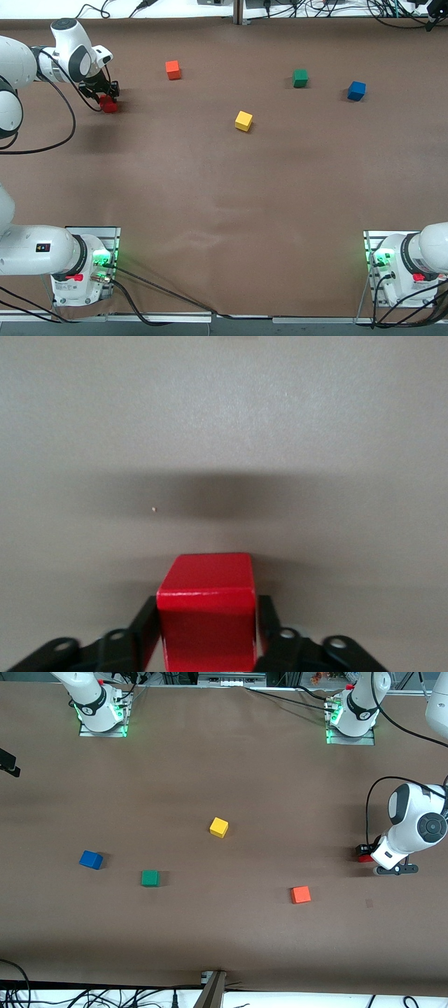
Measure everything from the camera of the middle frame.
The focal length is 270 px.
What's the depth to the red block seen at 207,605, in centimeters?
14 cm
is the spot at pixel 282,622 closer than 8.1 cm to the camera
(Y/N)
N
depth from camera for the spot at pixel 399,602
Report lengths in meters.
0.18 m
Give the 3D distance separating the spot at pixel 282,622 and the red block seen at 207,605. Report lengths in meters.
0.08 m
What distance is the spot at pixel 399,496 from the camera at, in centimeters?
17 cm
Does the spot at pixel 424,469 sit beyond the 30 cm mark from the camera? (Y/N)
N
